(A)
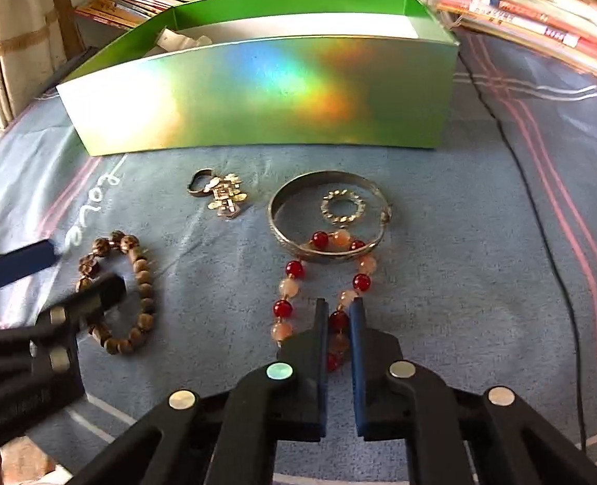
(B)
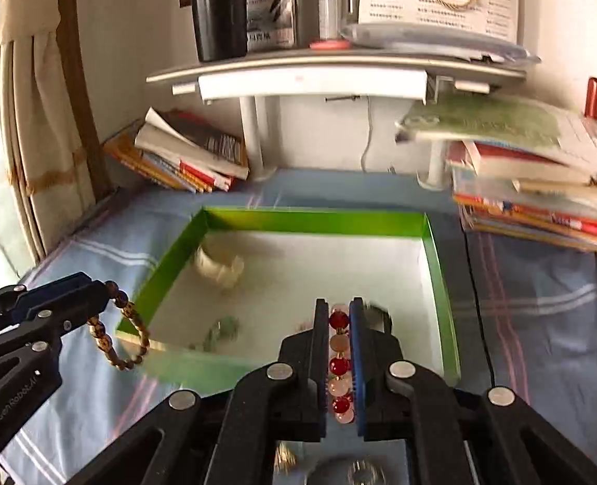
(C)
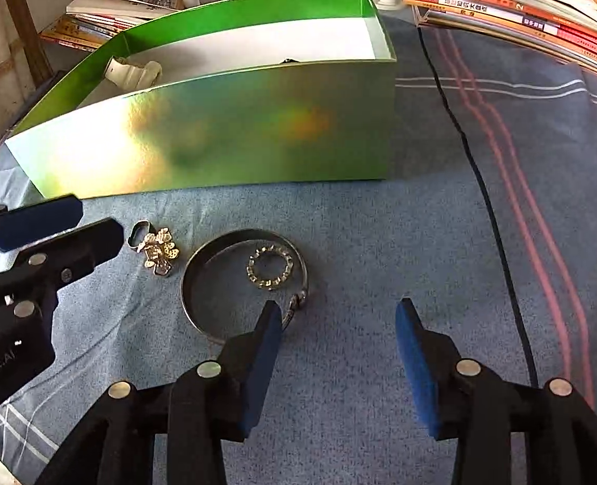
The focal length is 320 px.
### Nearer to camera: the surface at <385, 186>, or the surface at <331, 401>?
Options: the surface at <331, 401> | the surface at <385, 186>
the surface at <331, 401>

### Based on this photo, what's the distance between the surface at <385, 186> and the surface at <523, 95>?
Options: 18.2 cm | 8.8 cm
18.2 cm

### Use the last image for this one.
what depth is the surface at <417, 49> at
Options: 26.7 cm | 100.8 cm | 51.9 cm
26.7 cm

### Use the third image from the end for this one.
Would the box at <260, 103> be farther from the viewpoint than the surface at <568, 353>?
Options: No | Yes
Yes

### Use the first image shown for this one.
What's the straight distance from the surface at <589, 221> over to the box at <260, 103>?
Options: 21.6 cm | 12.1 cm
21.6 cm

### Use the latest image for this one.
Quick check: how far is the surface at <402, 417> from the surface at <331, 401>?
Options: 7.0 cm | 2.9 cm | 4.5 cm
2.9 cm

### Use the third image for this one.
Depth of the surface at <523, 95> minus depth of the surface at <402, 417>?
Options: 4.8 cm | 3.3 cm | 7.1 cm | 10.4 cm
10.4 cm

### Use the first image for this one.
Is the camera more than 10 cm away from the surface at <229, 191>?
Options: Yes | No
Yes

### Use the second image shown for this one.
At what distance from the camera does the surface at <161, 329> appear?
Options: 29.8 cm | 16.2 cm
29.8 cm

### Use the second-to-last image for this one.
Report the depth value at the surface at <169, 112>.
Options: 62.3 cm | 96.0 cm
62.3 cm

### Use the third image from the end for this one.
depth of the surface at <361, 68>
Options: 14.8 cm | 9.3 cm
14.8 cm

